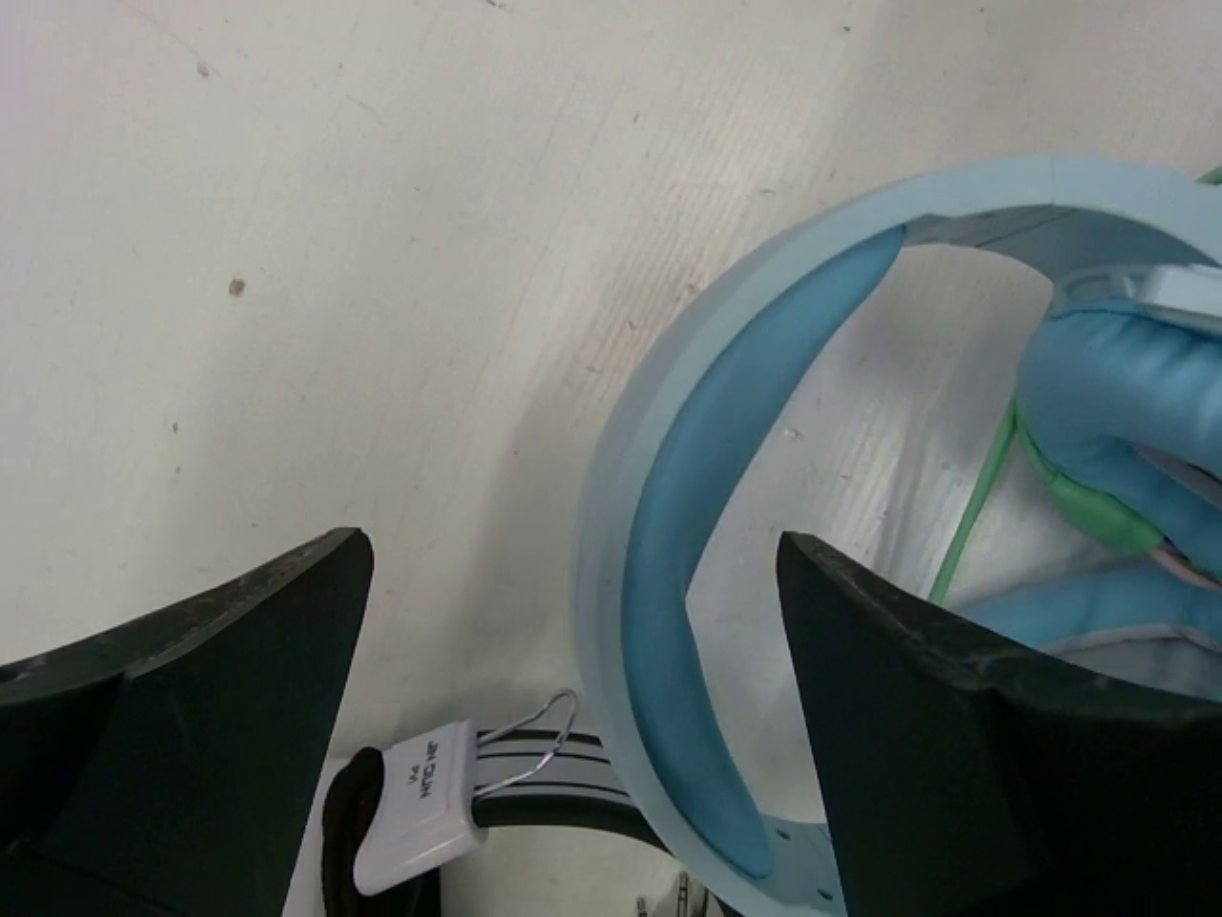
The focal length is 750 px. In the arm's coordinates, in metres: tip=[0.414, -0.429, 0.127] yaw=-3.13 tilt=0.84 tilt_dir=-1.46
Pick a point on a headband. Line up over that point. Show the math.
Headband: at (669, 478)
Going straight down, the gripper lands at: (569, 550)
Gap right in the picture ≈ 0.020 m
Gap up in the picture ≈ 0.015 m
Picture right, in the arm's axes = (cos(yaw), sin(yaw)) = (cos(-3.13), sin(-3.13)) = (-1.000, -0.012)
Picture up, in the arm's axes = (-sin(yaw), cos(yaw)) = (0.012, -1.000)
Move = gap right * picture right + gap up * picture up = 0.020 * (-1.000, -0.012) + 0.015 * (0.012, -1.000) = (-0.020, -0.015) m
New position = tip + move = (0.414, -0.429) + (-0.020, -0.015) = (0.394, -0.444) m
Distance to move = sqrt((-0.020)^2 + (-0.015)^2) = 0.025 m
Lined up already (within 0.02 m)? 0.025 >= 0.02, so no
